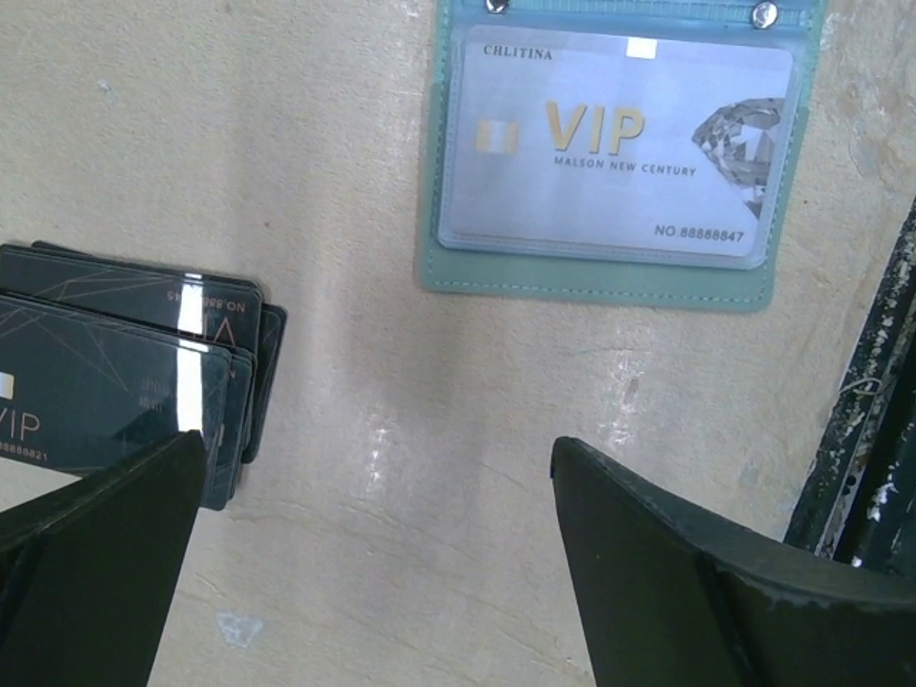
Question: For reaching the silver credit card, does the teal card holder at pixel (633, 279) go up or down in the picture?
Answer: Up.

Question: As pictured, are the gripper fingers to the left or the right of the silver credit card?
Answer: Left.

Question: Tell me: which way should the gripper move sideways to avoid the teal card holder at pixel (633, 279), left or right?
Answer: Left.

